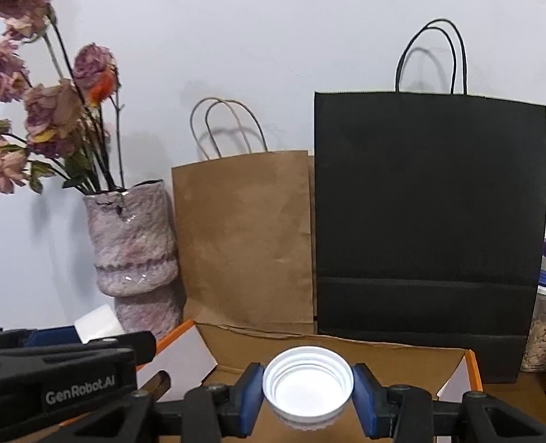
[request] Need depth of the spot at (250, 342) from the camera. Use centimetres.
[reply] 39.3 centimetres.
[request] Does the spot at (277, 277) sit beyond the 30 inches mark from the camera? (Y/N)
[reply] N.
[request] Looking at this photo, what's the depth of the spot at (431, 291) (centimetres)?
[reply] 34.1 centimetres.
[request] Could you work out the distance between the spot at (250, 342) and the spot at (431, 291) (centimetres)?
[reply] 21.5 centimetres.
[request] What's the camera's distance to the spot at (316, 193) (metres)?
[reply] 0.365 metres.
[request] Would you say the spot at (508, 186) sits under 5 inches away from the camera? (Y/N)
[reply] N.
